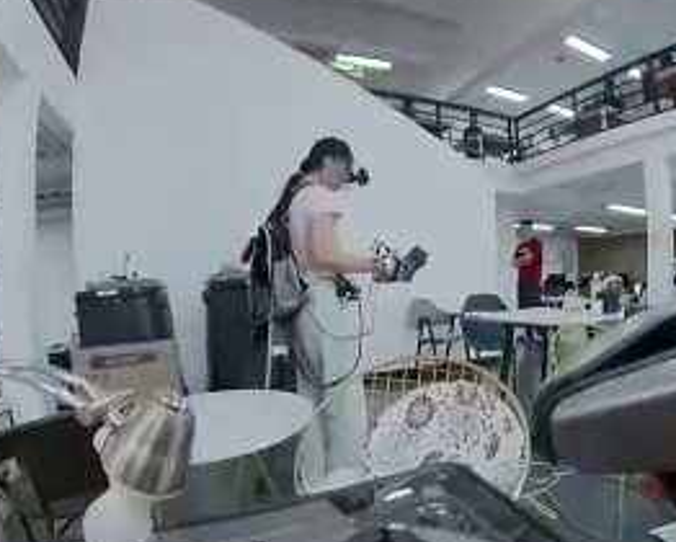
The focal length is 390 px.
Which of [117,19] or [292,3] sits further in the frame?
[292,3]

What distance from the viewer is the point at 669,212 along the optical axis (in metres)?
3.445

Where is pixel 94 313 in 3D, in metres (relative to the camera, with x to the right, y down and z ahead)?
(-1.494, 0.220, 2.205)

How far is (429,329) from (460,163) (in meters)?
1.722

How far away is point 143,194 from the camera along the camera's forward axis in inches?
116.22

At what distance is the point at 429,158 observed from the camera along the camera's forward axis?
3738mm

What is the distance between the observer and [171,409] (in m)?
0.227

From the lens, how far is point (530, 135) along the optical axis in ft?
18.514

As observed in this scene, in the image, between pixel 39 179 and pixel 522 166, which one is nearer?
pixel 39 179

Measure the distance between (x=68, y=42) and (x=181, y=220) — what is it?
6.591ft

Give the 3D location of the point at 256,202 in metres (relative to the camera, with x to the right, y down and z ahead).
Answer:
(-0.661, -0.563, 3.193)

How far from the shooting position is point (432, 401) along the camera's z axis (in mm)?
932

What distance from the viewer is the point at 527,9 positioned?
517.2cm

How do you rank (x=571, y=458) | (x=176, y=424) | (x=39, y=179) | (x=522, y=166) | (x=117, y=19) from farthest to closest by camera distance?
(x=522, y=166)
(x=39, y=179)
(x=117, y=19)
(x=176, y=424)
(x=571, y=458)

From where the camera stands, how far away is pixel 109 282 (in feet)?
7.598

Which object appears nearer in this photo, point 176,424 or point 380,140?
point 176,424

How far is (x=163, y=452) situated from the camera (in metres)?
0.215

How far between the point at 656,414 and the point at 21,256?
271.5 centimetres

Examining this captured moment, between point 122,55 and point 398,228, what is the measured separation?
9.317ft

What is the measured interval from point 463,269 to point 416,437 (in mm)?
3099

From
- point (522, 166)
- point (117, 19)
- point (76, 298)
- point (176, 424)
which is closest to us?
point (176, 424)

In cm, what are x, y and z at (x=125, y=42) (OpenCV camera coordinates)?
(-181.7, -198.2, 300.3)

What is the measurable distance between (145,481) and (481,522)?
0.391m
